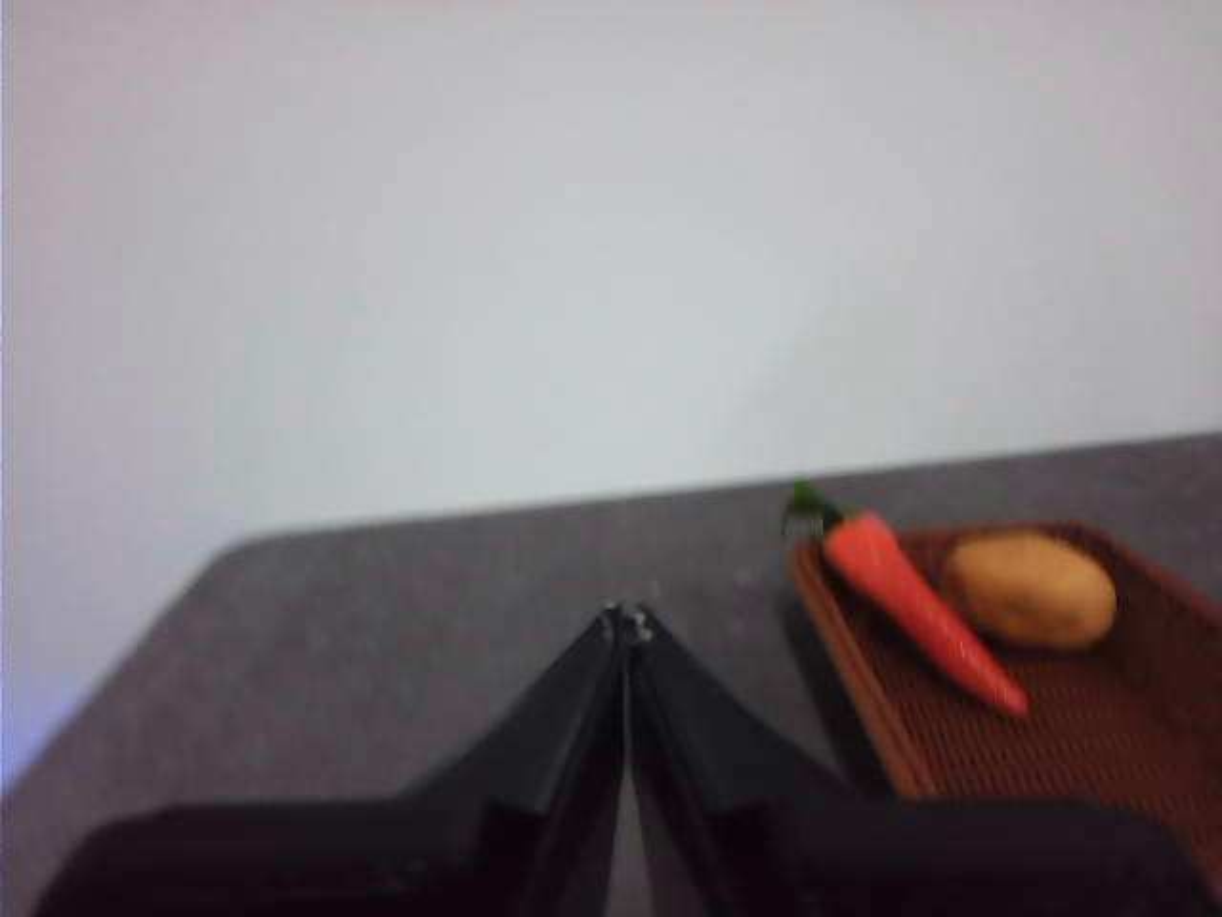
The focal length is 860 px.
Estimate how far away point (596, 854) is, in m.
0.109
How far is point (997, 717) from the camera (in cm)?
44.4
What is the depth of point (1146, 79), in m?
0.731
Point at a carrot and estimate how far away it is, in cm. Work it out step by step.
Pixel: (863, 549)
Edge pixels: (798, 483), (1026, 711)
Size in pixels = √((1026 - 798)² + (711 - 483)²) = 322 px
Real size ≈ 17.8 cm
Depth = focal length · real size / size in pixels = 860 · 17.8 / 322 = 47.5 cm
